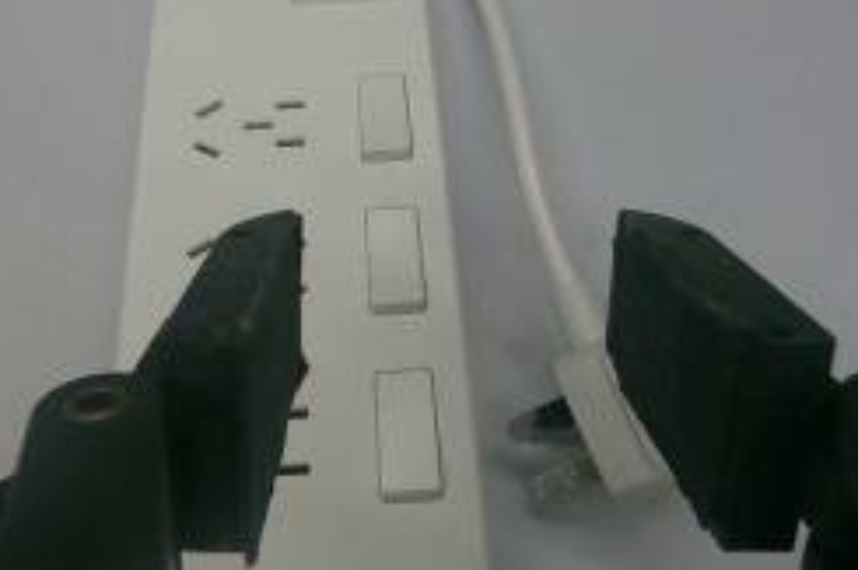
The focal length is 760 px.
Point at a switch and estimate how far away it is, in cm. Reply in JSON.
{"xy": [411, 480], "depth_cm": 16.7}
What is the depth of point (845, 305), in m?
0.209
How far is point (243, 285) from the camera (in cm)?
8.4
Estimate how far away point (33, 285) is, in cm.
21.9
